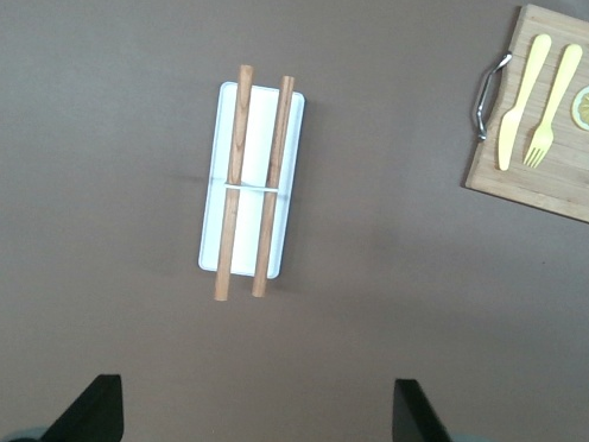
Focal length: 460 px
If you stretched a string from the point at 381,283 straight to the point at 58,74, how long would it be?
Approximately 0.492 m.
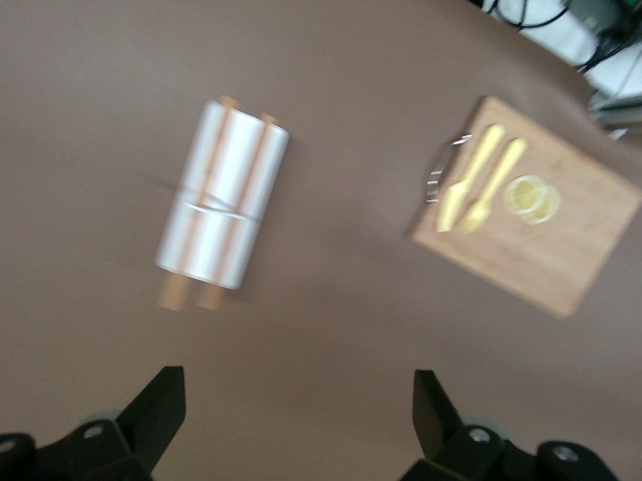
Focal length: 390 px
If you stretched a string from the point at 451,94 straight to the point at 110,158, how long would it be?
Approximately 0.486 m.
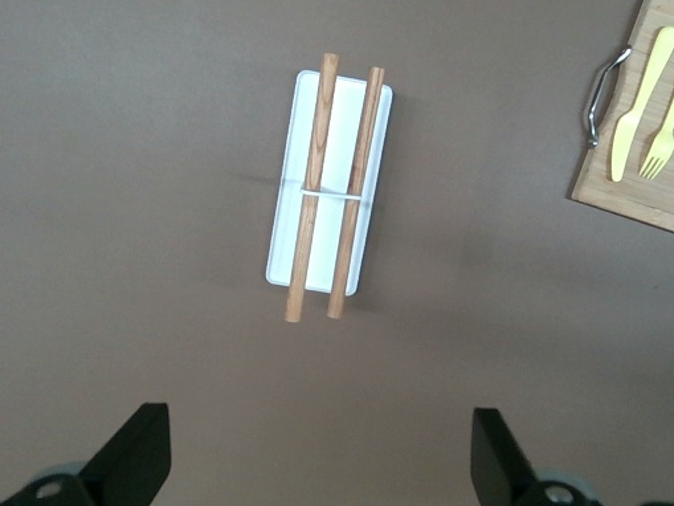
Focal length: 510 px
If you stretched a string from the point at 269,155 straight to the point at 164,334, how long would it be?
Approximately 0.243 m.
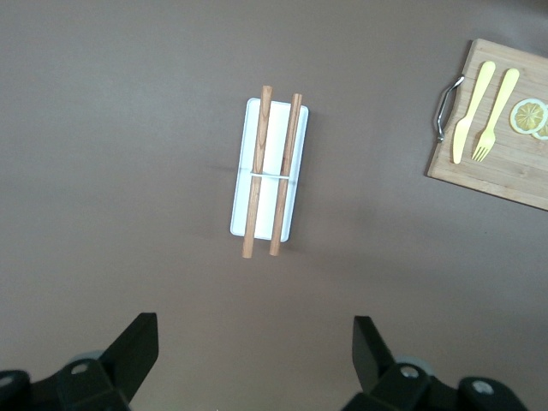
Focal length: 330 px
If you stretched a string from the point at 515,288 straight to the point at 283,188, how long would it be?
Approximately 0.499 m.
